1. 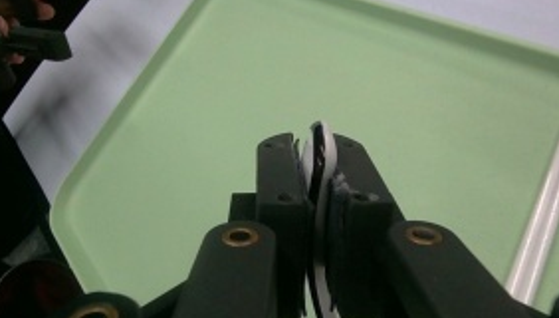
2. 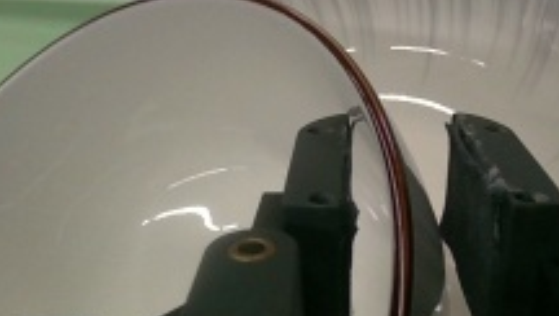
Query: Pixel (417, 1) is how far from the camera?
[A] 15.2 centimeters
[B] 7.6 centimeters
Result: A
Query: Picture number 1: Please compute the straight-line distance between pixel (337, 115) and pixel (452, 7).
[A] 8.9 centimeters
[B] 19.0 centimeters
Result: A
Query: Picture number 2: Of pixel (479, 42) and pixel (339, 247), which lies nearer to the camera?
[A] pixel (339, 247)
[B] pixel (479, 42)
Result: A
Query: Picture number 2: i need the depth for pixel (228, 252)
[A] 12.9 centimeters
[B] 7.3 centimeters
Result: B
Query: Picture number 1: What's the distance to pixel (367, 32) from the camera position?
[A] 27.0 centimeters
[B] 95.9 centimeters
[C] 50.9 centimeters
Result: A
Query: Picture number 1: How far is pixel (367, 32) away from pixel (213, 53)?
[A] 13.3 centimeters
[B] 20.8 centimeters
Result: A
